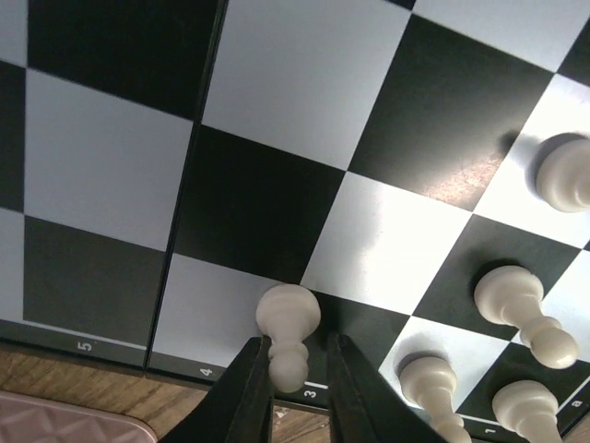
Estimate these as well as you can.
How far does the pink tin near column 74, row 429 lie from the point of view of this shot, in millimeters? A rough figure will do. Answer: Close to 120 millimeters.
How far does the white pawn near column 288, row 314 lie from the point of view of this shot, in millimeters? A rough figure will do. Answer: Close to 84 millimeters.
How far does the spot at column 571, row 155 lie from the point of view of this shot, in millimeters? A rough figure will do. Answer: Close to 74 millimeters.
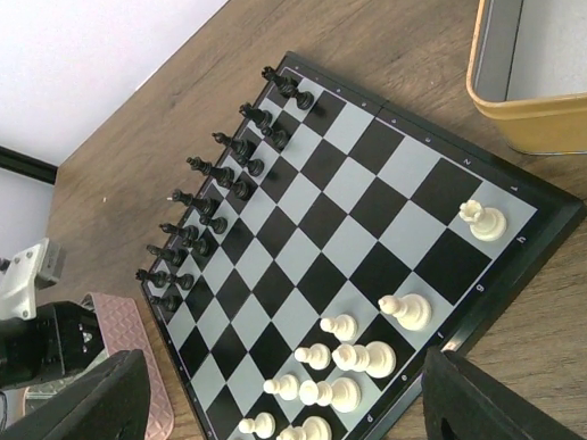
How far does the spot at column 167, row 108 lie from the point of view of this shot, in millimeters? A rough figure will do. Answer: Close to 578 millimeters.
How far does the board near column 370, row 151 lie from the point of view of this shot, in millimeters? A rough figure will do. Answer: Close to 306 millimeters.
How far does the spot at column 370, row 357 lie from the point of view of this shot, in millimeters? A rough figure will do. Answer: Close to 246 millimeters.
